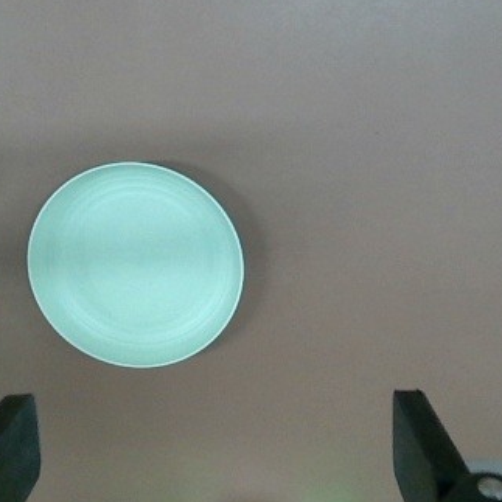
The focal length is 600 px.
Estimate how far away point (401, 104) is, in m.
0.603
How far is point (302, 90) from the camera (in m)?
0.603
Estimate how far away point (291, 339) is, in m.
0.661
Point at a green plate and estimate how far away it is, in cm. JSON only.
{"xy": [135, 266], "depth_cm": 63.9}
